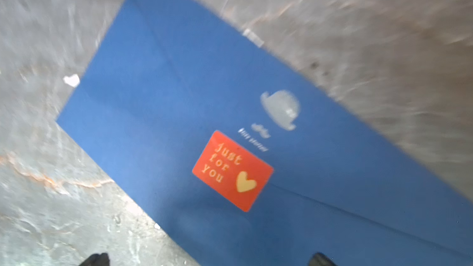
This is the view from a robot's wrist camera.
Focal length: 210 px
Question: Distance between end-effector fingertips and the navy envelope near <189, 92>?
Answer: 0.084 meters.

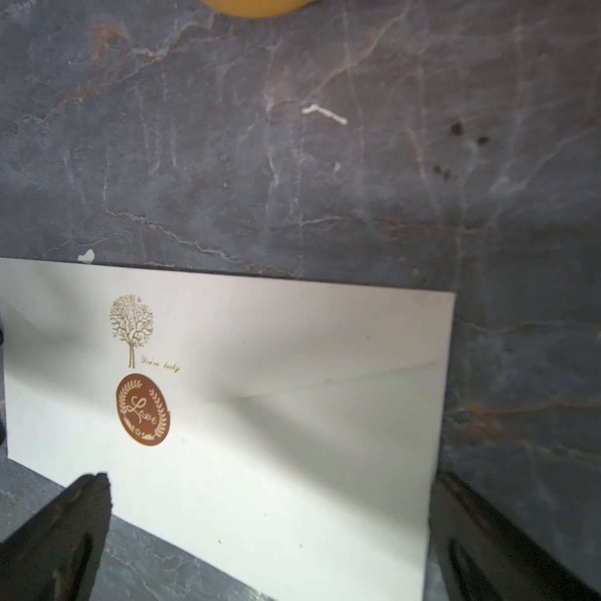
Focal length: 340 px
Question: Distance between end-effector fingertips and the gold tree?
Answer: 0.086 meters.

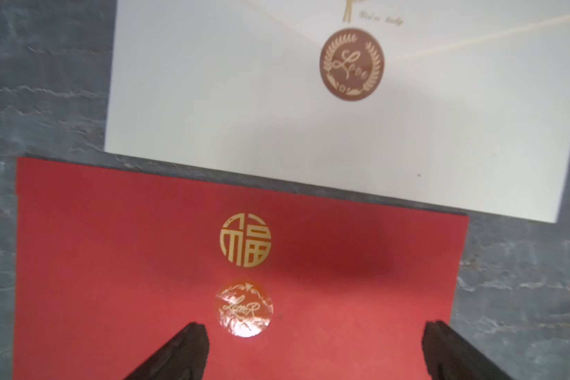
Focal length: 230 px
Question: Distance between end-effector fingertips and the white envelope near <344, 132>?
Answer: 0.083 meters.

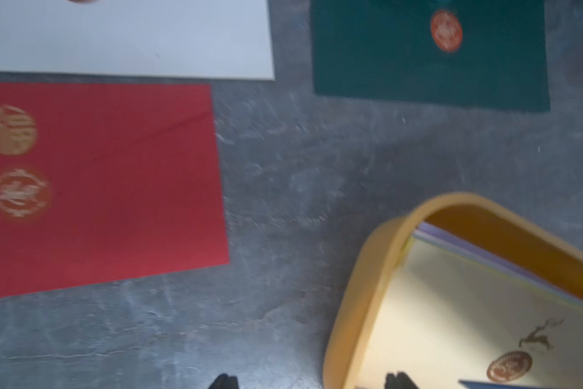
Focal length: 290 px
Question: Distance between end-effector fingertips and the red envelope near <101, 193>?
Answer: 0.159 meters.

